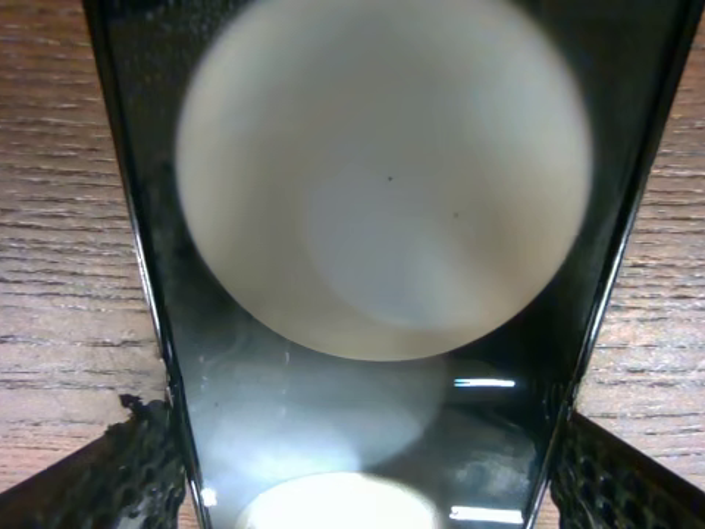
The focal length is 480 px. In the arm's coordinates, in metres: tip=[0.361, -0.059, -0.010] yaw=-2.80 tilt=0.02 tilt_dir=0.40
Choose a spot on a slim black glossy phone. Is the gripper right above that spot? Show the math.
Slim black glossy phone: pixel (376, 219)
Going straight down, the gripper lands at: (372, 434)
Error right in the image ~ 0.001 m
Error up in the image ~ 0.046 m
Image right, in the arm's axes = (cos(yaw), sin(yaw)) = (cos(-2.80), sin(-2.80)) = (-0.942, -0.335)
Image up, in the arm's axes = (-sin(yaw), cos(yaw)) = (0.335, -0.942)
Move = error right * image right + error up * image up = 0.001 * (-0.942, -0.335) + 0.046 * (0.335, -0.942) = (0.014, -0.044) m
New position = tip + move = (0.361, -0.059) + (0.014, -0.044) = (0.375, -0.103) m
Distance to move = sqrt(0.014**2 + (-0.044)**2) = 0.046 m
Lined up (within 0.02 m)? 0.046 >= 0.02, so no
